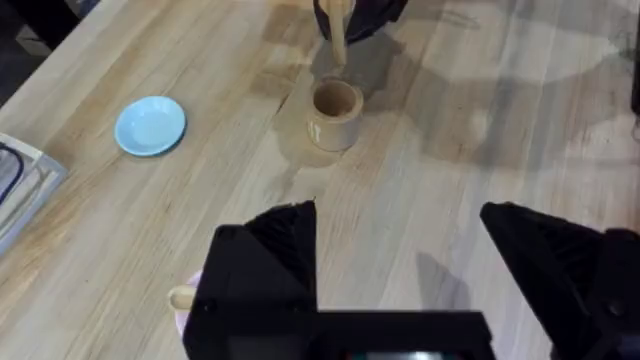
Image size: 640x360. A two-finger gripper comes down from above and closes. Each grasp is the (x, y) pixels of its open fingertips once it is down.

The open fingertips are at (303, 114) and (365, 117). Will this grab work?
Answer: Yes

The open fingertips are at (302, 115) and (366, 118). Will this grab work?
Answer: Yes

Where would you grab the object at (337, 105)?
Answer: [[299, 115], [370, 117]]

